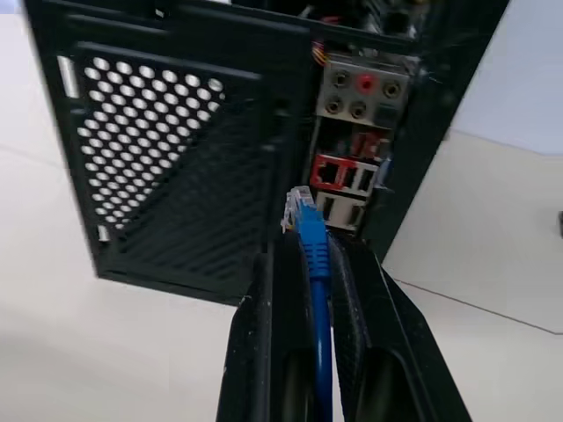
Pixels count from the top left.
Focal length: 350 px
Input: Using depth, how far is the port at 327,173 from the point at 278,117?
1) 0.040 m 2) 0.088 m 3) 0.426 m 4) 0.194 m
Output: 1
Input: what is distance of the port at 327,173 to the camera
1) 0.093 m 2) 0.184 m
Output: 2
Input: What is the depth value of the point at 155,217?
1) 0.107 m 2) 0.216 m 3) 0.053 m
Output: 2
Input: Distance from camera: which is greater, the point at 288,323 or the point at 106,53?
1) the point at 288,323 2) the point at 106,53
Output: 2
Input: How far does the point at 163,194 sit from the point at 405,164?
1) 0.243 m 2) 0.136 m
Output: 2
